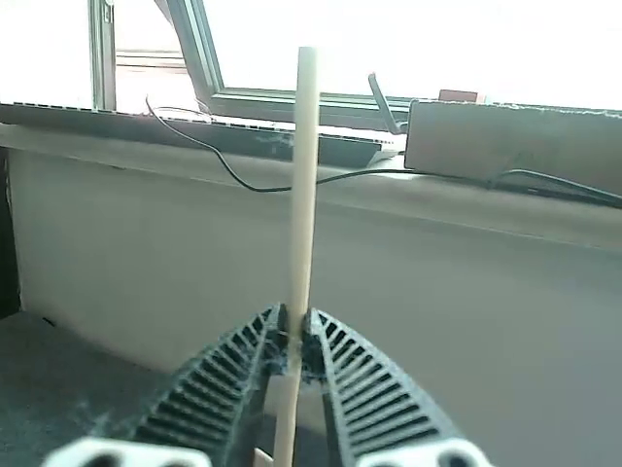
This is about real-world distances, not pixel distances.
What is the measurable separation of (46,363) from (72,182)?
222mm

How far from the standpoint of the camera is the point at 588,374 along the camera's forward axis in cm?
32.5

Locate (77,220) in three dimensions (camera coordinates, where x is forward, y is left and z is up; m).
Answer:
(0.541, 0.301, 0.017)

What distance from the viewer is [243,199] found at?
427mm

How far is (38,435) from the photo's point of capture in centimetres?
41.8

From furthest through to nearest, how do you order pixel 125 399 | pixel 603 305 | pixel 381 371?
pixel 125 399
pixel 603 305
pixel 381 371

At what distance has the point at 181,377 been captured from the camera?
94 millimetres

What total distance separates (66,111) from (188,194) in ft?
0.455

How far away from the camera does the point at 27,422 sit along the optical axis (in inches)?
17.03

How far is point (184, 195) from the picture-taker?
45.9 centimetres

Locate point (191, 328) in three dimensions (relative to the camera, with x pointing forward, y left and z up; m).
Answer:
(0.497, 0.147, -0.107)

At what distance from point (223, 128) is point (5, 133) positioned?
30.3 centimetres

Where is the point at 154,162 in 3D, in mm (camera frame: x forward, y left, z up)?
(421, 161, 68)

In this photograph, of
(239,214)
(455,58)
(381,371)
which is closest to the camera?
(381,371)

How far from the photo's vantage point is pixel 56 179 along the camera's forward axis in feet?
1.770

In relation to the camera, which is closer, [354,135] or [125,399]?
[354,135]

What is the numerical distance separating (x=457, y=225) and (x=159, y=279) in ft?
1.112

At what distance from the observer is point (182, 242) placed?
0.476m

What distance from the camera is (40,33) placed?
559 mm

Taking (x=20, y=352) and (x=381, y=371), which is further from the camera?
(x=20, y=352)

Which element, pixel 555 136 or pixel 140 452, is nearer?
pixel 140 452

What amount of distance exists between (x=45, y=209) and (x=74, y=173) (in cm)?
8.2

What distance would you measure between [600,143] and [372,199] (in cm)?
15.1
